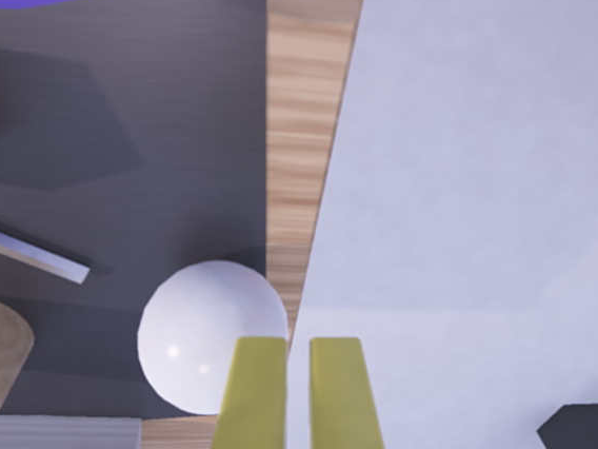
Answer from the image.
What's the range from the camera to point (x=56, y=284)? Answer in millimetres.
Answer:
158 mm or so.
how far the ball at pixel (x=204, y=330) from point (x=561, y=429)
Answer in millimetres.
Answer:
It's about 2177 mm.
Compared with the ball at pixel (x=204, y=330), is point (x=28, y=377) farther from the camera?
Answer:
yes
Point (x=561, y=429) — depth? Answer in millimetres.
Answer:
About 1713 mm from the camera.
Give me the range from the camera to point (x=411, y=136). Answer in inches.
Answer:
Approximately 32.6 in.
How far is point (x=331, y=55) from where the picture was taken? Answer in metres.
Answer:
I'd say 0.113 m.
